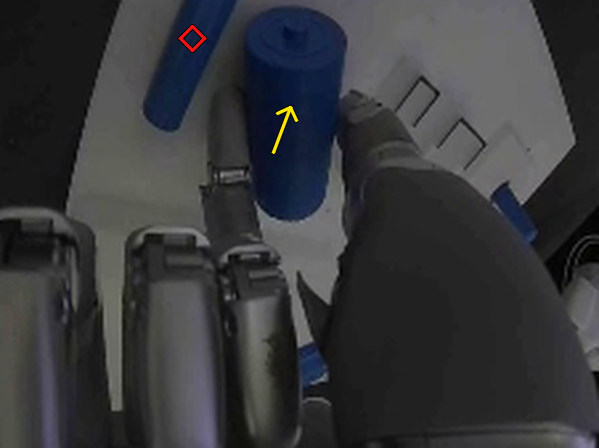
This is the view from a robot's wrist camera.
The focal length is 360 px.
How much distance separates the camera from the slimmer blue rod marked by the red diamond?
Relative to the camera, the slimmer blue rod marked by the red diamond sits at a depth of 10.1 cm.
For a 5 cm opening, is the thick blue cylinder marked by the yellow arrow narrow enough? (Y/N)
Y
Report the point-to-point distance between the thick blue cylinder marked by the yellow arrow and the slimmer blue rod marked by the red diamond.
The 3D distance between the thick blue cylinder marked by the yellow arrow and the slimmer blue rod marked by the red diamond comes to 3.5 cm.
